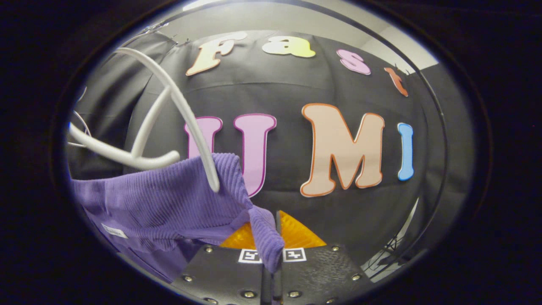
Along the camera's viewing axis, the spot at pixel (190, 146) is 0.379 metres out.
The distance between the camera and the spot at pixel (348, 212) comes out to 0.360 metres.
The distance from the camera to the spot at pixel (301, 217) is 0.356 metres.
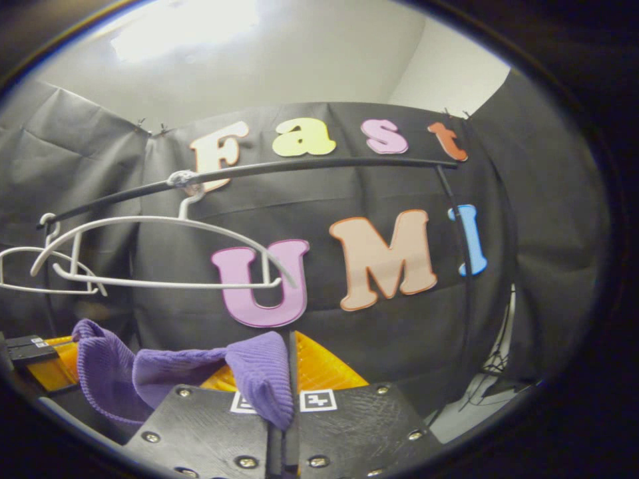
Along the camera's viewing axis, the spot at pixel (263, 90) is 1.155 metres out.
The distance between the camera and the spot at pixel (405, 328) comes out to 0.589 metres.
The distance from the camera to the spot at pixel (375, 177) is 0.704 metres.
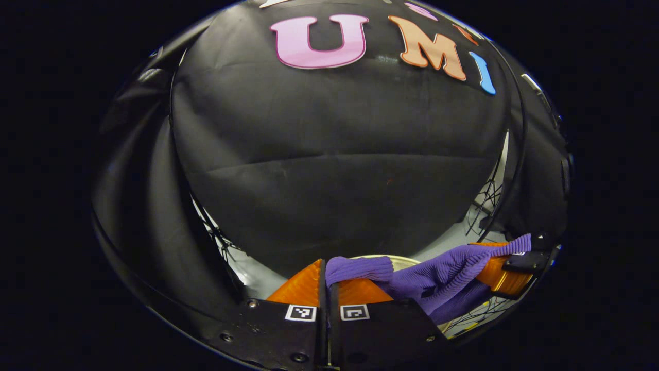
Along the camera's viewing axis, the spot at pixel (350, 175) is 0.467 metres out.
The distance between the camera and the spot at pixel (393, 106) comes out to 0.389 metres.
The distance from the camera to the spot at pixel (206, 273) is 0.363 metres.
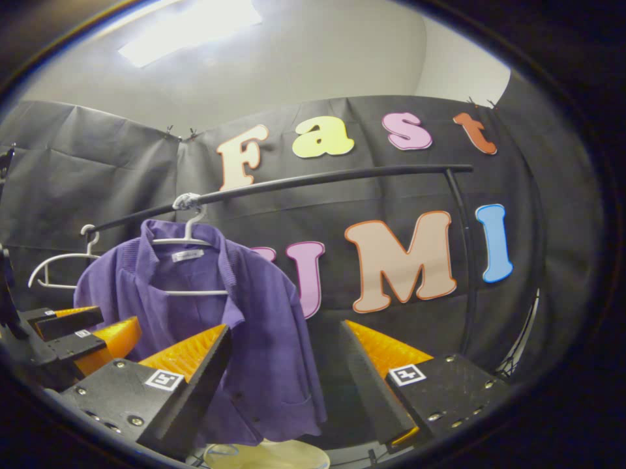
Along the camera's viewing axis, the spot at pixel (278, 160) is 0.732 metres out.
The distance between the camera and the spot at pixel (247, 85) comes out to 1.110 metres.
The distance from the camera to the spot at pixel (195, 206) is 0.308 metres.
